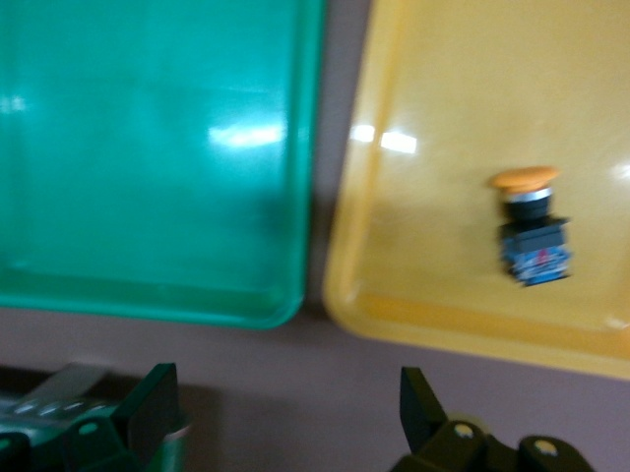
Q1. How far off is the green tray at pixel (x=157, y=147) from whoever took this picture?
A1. 279 millimeters, roughly.

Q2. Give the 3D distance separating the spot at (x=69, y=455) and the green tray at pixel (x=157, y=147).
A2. Somewhere around 227 millimeters.

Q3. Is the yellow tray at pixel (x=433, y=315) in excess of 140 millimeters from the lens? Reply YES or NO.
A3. YES

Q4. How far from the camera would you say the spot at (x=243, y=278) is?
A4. The depth is 294 millimeters.

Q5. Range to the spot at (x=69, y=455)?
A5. I'd estimate 95 millimeters.

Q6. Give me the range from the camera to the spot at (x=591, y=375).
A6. Depth: 302 millimeters.

